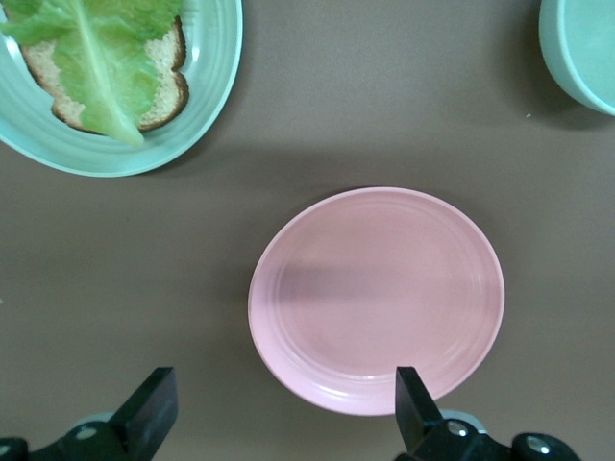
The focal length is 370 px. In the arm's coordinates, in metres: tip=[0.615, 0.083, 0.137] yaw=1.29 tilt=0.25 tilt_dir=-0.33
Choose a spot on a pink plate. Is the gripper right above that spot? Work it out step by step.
Pink plate: at (381, 280)
Where the gripper would land: (299, 255)
Error right in the image ≈ 0.066 m
Error up in the image ≈ -0.025 m
Image right, in the arm's axes = (cos(yaw), sin(yaw)) = (cos(1.29), sin(1.29)) = (0.277, 0.961)
Image up, in the arm's axes = (-sin(yaw), cos(yaw)) = (-0.961, 0.277)
Move = error right × image right + error up × image up = 0.066 × (0.277, 0.961) + (-0.025) × (-0.961, 0.277) = (0.042, 0.057) m
Target = tip + move = (0.615, 0.083) + (0.042, 0.057) = (0.657, 0.140) m
Length of the move = √(0.042² + 0.057²) = 0.071 m
Lined up (within 0.02 m)? 0.071 ≥ 0.02, so no
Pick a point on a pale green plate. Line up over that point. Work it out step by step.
Pale green plate: at (31, 130)
Where the gripper would land: (299, 255)
Error right in the image ≈ -0.182 m
Error up in the image ≈ 0.101 m
Image right, in the arm's axes = (cos(yaw), sin(yaw)) = (cos(1.29), sin(1.29)) = (0.277, 0.961)
Image up, in the arm's axes = (-sin(yaw), cos(yaw)) = (-0.961, 0.277)
Move = error right × image right + error up × image up = -0.182 × (0.277, 0.961) + 0.101 × (-0.961, 0.277) = (-0.147, -0.147) m
Target = tip + move = (0.615, 0.083) + (-0.147, -0.147) = (0.468, -0.064) m
Length of the move = √((-0.147)² + (-0.147)²) = 0.208 m
Already lined up (within 0.02 m)? 0.208 ≥ 0.02, so no
